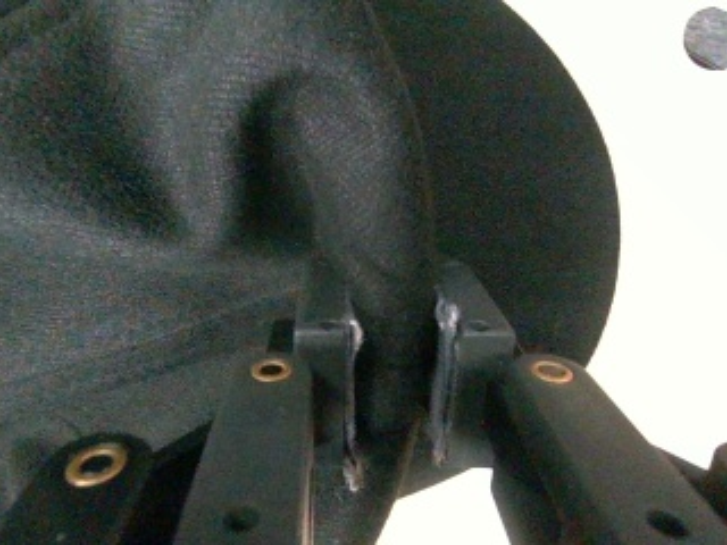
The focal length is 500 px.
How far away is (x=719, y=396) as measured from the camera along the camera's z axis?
34.7 centimetres

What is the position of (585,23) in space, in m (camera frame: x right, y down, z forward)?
(0.153, -0.173, 0.351)

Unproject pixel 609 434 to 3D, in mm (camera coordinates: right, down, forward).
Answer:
(31, 20, 64)

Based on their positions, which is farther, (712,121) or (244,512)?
(712,121)

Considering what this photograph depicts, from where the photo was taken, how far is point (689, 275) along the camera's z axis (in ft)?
1.139

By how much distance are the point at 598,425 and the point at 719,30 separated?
384mm

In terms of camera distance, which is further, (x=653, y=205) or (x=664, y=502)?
(x=653, y=205)

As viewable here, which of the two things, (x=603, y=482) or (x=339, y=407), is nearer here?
(x=603, y=482)

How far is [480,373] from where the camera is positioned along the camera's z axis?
0.271 feet

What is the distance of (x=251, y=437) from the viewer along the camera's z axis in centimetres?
6.2

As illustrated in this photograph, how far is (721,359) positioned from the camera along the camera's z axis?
0.346 m

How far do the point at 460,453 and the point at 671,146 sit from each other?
342 mm

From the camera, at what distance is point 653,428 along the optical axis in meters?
0.357

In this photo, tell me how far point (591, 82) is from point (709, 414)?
24.2 centimetres

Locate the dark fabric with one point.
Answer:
(135, 171)

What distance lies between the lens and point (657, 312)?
352mm

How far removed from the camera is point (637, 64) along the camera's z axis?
0.346 meters
